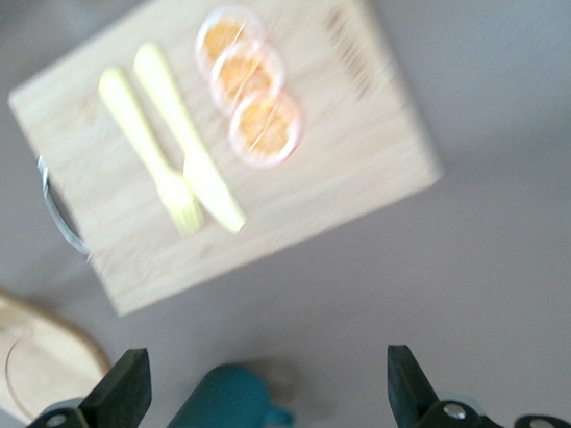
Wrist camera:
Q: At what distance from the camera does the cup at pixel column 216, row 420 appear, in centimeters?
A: 33.0 centimeters or so.
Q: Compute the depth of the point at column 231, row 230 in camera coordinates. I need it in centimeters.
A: Somewhere near 34.6 centimeters.
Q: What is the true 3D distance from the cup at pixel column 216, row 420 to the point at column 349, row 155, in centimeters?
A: Estimated: 23.8 centimeters.
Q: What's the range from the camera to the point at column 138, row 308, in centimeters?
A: Roughly 40.7 centimeters.
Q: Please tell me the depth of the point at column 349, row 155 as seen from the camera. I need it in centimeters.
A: It's roughly 30.7 centimeters from the lens.
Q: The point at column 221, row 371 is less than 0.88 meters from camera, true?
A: Yes.
